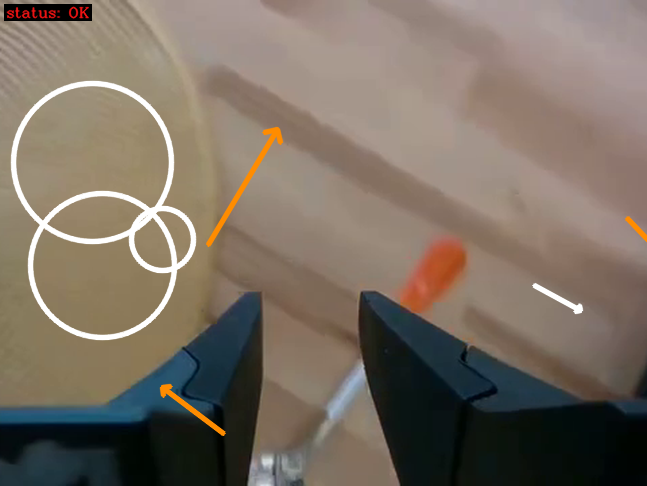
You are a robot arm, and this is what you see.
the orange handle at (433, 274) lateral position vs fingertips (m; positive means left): -0.068
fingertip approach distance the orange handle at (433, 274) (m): 0.110
